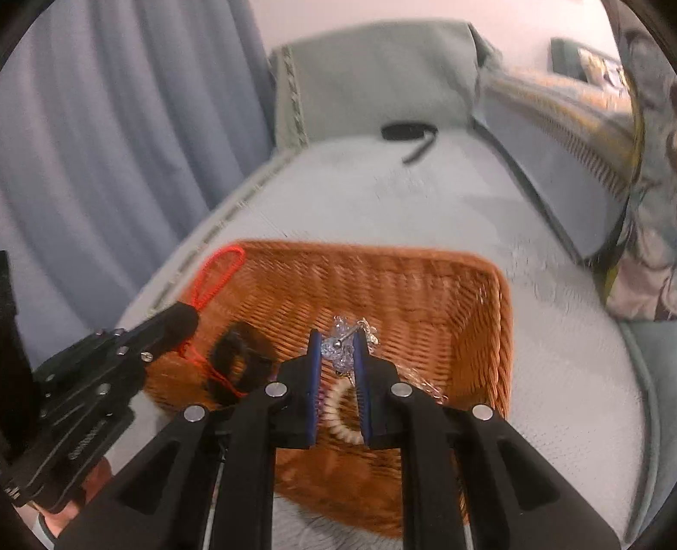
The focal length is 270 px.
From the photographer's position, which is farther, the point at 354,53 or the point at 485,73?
the point at 354,53

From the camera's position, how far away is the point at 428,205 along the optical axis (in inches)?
15.27

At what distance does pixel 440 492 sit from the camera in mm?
40

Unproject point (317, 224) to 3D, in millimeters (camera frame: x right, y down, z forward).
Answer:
(-32, -79, 411)

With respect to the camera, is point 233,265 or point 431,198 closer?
point 233,265

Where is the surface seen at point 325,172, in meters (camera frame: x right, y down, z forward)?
(-0.032, -0.245, 0.600)

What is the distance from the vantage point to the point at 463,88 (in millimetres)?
658

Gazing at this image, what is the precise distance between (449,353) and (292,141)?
0.965 metres

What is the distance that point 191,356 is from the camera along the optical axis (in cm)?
22.7

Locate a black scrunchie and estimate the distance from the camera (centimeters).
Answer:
(236, 357), 19.1 centimeters

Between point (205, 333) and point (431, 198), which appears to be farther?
point (431, 198)

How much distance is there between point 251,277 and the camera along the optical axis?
0.297 metres

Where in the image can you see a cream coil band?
[334, 409]

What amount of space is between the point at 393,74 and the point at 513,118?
1.535 feet

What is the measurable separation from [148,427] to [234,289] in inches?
7.77

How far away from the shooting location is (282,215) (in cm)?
46.6

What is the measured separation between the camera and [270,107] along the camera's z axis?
3.075 feet

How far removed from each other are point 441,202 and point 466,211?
45 mm

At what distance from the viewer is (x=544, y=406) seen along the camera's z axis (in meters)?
0.147
